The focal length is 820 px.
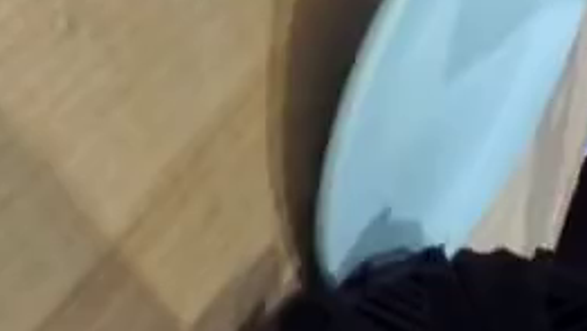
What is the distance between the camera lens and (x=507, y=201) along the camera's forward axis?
0.373 metres

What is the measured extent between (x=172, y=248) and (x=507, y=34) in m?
0.107

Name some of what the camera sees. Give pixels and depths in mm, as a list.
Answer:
- plate (468, 41): 185 mm

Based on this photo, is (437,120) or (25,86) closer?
(25,86)

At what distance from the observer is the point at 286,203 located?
154mm

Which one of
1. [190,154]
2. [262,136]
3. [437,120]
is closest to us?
[190,154]

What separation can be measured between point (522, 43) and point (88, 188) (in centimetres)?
13.0

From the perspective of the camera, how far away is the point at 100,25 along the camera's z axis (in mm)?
98

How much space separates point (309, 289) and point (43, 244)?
6.9cm

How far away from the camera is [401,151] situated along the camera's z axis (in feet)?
0.592

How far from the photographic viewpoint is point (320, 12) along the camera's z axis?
15.6cm

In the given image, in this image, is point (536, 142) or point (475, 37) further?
point (536, 142)

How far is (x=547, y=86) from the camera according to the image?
0.211m

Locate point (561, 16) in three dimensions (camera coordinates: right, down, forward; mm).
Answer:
(64, -36, 202)

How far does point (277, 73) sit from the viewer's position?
14.4 centimetres

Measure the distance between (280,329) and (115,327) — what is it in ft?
0.152

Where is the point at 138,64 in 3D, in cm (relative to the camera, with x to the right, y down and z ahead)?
(-2.0, -1.3, 10.6)

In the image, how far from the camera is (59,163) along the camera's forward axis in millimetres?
95
